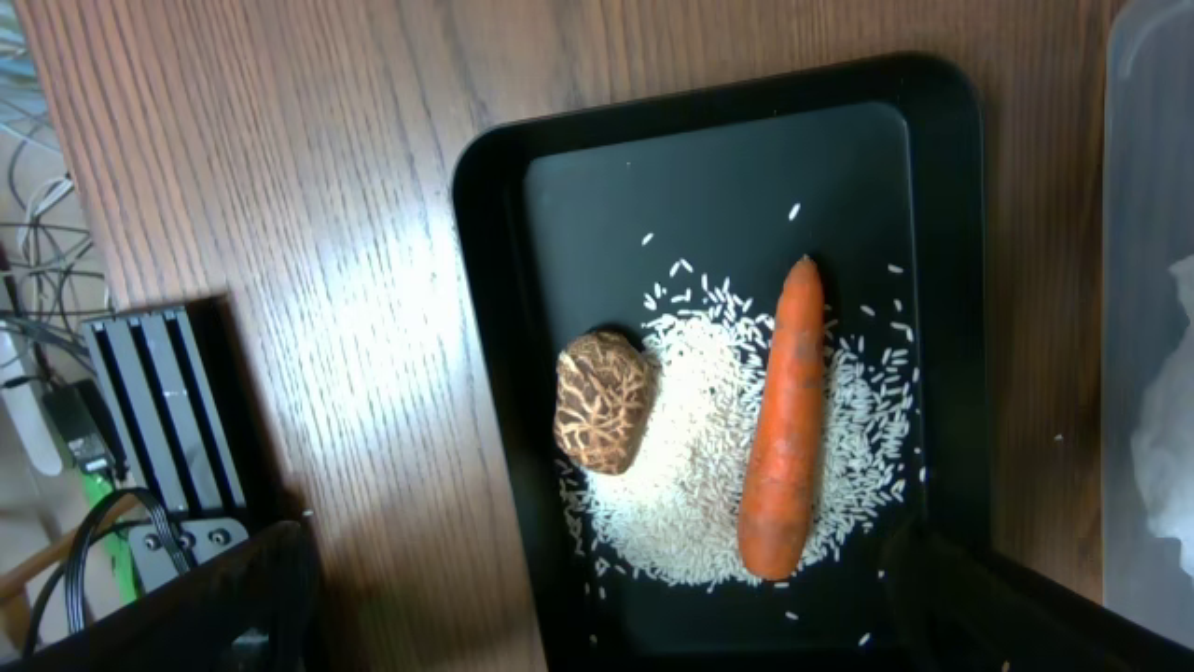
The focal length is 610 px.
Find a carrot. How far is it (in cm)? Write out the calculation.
Position in the image: (777, 486)
Endpoints: (764, 577), (816, 267)
Size in pixels = √((816 − 764)² + (577 − 267)²) = 314 px
Real size ≈ 13.3 cm
Distance = focal length × real size ÷ size in pixels = 610 × 13.3 ÷ 314 = 25.8 cm
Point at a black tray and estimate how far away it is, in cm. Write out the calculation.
Position in the image: (847, 140)
Endpoints: (503, 430), (982, 346)
Size in pixels = √((982 − 503)² + (430 − 346)²) = 486 px
Real size ≈ 18.9 cm
Distance = focal length × real size ÷ size in pixels = 610 × 18.9 ÷ 486 = 23.7 cm
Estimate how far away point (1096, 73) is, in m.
0.23
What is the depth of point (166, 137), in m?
0.28
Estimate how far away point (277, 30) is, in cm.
26.2
